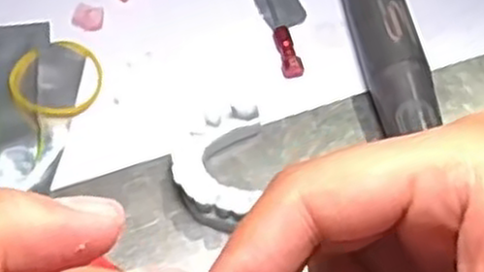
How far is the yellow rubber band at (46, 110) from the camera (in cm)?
33.6
